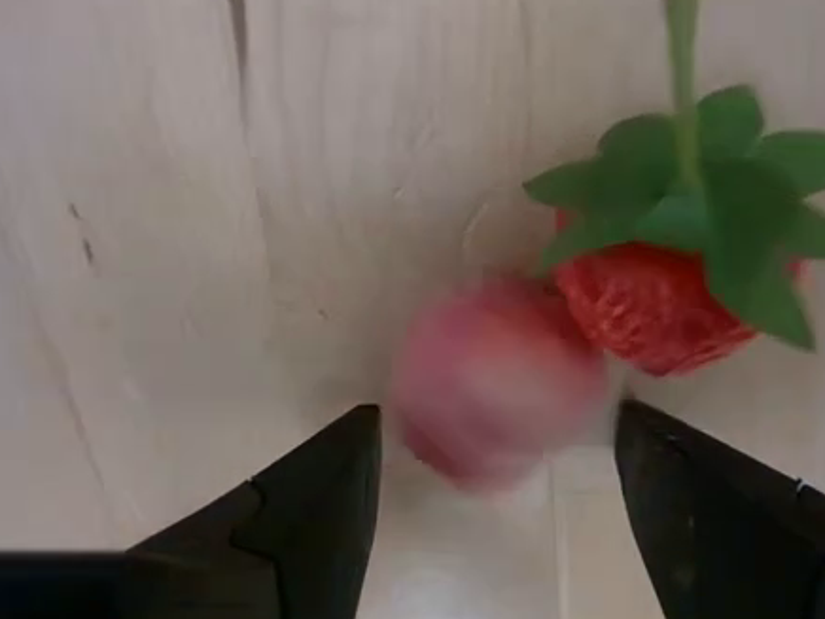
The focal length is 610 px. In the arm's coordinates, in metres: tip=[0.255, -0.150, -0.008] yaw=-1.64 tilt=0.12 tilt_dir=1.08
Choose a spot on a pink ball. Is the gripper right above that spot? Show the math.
Pink ball: at (492, 385)
Going straight down, the gripper lands at: (484, 429)
Offset right in the image: about 0.001 m
Offset up in the image: about 0.015 m
Image right, in the arm's axes = (cos(yaw), sin(yaw)) = (cos(-1.64), sin(-1.64)) = (-0.069, -0.998)
Image up, in the arm's axes = (-sin(yaw), cos(yaw)) = (0.998, -0.069)
Move = offset right * image right + offset up * image up = 0.001 * (-0.069, -0.998) + 0.015 * (0.998, -0.069) = (0.015, -0.002) m
New position = tip + move = (0.255, -0.150) + (0.015, -0.002) = (0.270, -0.152) m
Length of the move = sqrt(0.015^2 + (-0.002)^2) = 0.015 m
Lined up (within 0.02 m)? 0.015 < 0.02, so yes
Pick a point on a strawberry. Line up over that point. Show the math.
Strawberry: at (663, 277)
Going straight down, the gripper lands at: (484, 429)
Offset right in the image: about 0.022 m
Offset up in the image: about 0.034 m
Image right, in the arm's axes = (cos(yaw), sin(yaw)) = (cos(-1.64), sin(-1.64)) = (-0.069, -0.998)
Image up, in the arm's axes = (-sin(yaw), cos(yaw)) = (0.998, -0.069)
Move = offset right * image right + offset up * image up = 0.022 * (-0.069, -0.998) + 0.034 * (0.998, -0.069) = (0.032, -0.024) m
New position = tip + move = (0.255, -0.150) + (0.032, -0.024) = (0.287, -0.174) m
Length of the move = sqrt(0.032^2 + (-0.024)^2) = 0.040 m
Already lined up (within 0.02 m)? 0.040 >= 0.02, so no
